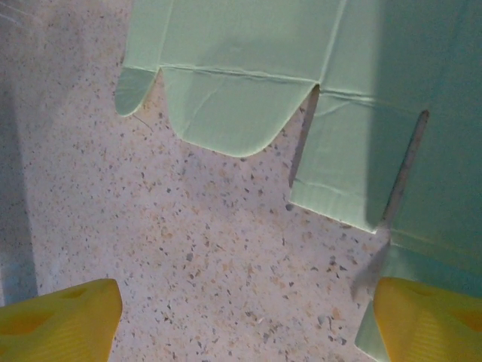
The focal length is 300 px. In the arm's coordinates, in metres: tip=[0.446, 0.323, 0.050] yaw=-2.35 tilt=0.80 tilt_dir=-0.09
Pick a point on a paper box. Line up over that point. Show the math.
Paper box: at (301, 68)
Going straight down, the gripper lands at: (292, 276)
Error right in the image ≈ 0.009 m
Error up in the image ≈ 0.086 m
Image right, in the arm's axes = (cos(yaw), sin(yaw)) = (cos(-2.35), sin(-2.35)) = (-0.703, -0.711)
Image up, in the arm's axes = (-sin(yaw), cos(yaw)) = (0.711, -0.703)
Move = error right · image right + error up · image up = 0.009 · (-0.703, -0.711) + 0.086 · (0.711, -0.703) = (0.055, -0.067) m
New position = tip + move = (0.446, 0.323) + (0.055, -0.067) = (0.501, 0.256) m
Distance to move = √(0.055² + (-0.067)²) = 0.087 m
Lined up before moving (within 0.02 m)? 0.087 ≥ 0.02, so no
